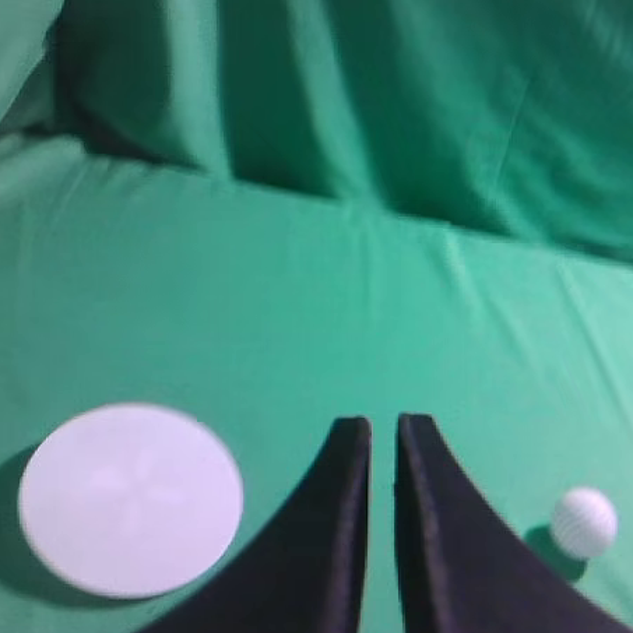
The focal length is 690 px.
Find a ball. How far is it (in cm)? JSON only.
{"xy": [586, 519], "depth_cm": 41.9}
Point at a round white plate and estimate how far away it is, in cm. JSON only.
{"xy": [132, 491], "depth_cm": 38.5}
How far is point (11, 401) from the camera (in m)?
0.424
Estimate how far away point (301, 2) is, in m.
0.641
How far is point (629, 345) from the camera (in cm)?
66.9
